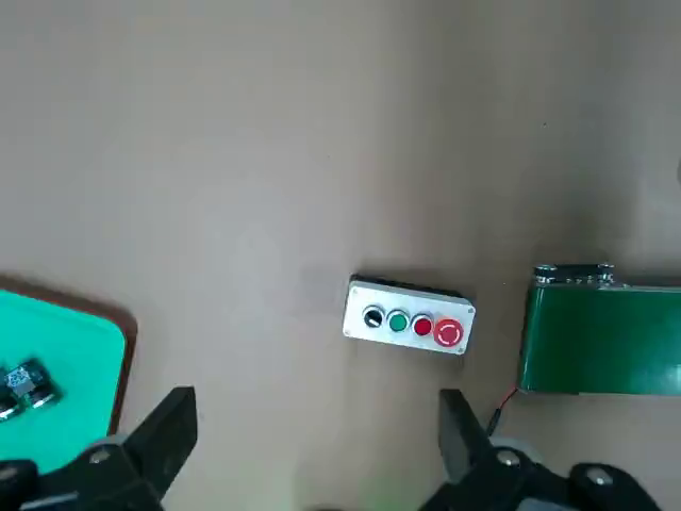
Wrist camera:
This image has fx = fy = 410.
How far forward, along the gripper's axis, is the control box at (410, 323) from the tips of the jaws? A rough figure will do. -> around 39 centimetres
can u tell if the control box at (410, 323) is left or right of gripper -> right
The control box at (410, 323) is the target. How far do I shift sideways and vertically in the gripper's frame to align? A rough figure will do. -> right 9 centimetres, down 8 centimetres
